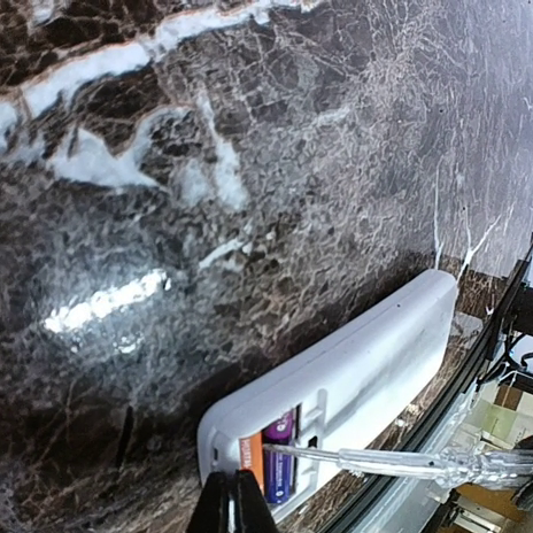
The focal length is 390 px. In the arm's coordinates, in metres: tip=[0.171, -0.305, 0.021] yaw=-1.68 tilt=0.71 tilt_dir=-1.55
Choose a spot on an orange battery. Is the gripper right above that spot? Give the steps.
Orange battery: pixel (250, 447)
Spot straight below the gripper: (202, 461)
Gap right in the image ≈ 0.006 m
Gap up in the image ≈ 0.011 m
Image right, in the arm's axes = (cos(yaw), sin(yaw)) = (cos(-1.68), sin(-1.68)) = (-0.109, -0.994)
Image up, in the arm's axes = (-sin(yaw), cos(yaw)) = (0.994, -0.109)
Move = gap right · image right + gap up · image up = 0.006 · (-0.109, -0.994) + 0.011 · (0.994, -0.109) = (0.010, -0.007) m
New position = tip + move = (0.171, -0.305) + (0.010, -0.007) = (0.181, -0.312) m
Distance to move = √(0.010² + (-0.007)²) = 0.012 m
Lined up (within 0.02 m)? 0.012 < 0.02, so yes
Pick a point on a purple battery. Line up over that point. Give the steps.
Purple battery: pixel (279, 433)
Spot straight below the gripper: (202, 461)
Gap right in the image ≈ 0.016 m
Gap up in the image ≈ 0.011 m
Image right, in the arm's axes = (cos(yaw), sin(yaw)) = (cos(-1.68), sin(-1.68)) = (-0.109, -0.994)
Image up, in the arm's axes = (-sin(yaw), cos(yaw)) = (0.994, -0.109)
Move = gap right · image right + gap up · image up = 0.016 · (-0.109, -0.994) + 0.011 · (0.994, -0.109) = (0.009, -0.017) m
New position = tip + move = (0.171, -0.305) + (0.009, -0.017) = (0.180, -0.322) m
Distance to move = √(0.009² + (-0.017)²) = 0.019 m
Lined up to begin with (within 0.02 m)? 0.019 < 0.02, so yes
